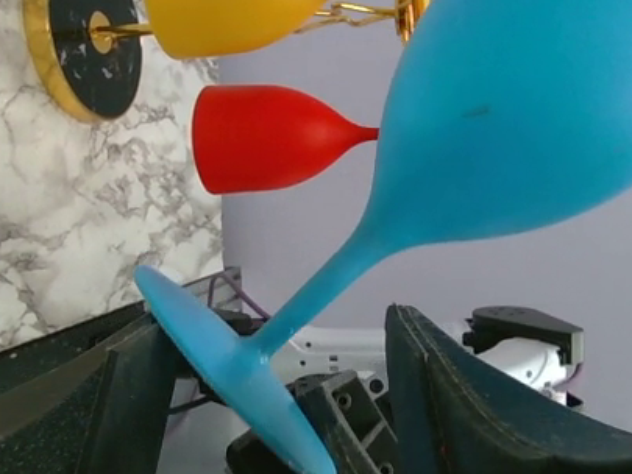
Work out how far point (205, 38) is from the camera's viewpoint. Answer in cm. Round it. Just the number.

38

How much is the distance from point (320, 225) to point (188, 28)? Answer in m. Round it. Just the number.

0.54

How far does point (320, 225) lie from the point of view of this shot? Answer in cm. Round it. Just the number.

90

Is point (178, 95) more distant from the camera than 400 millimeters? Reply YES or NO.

YES.

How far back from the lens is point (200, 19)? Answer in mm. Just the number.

372

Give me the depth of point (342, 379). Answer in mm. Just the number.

230

